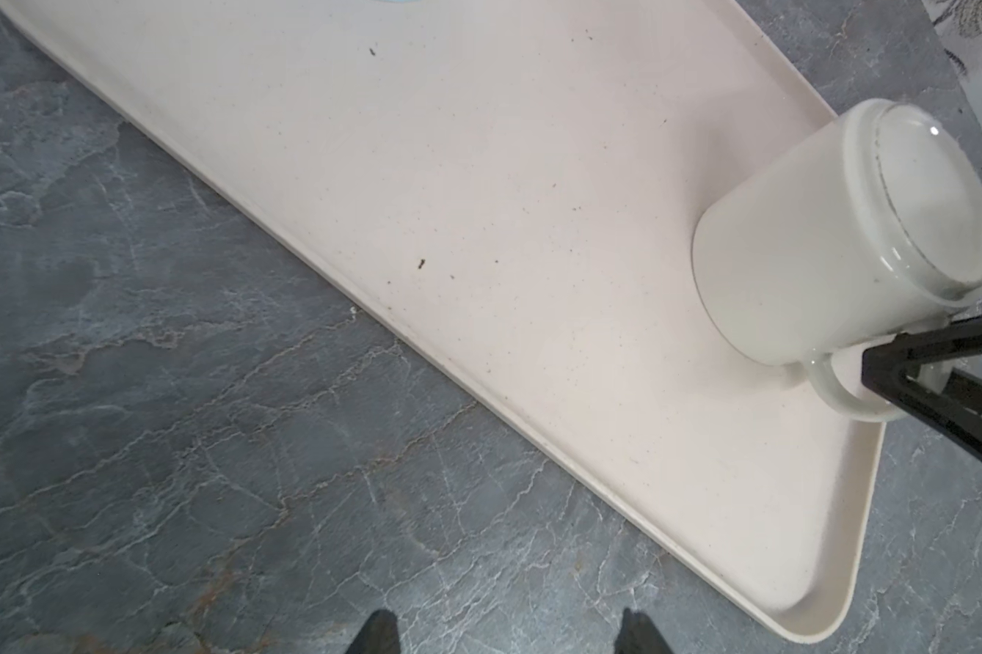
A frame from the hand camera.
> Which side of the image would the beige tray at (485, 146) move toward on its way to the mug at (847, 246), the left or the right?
right
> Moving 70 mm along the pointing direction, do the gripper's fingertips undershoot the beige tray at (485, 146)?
yes
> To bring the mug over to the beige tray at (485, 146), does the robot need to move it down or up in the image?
up
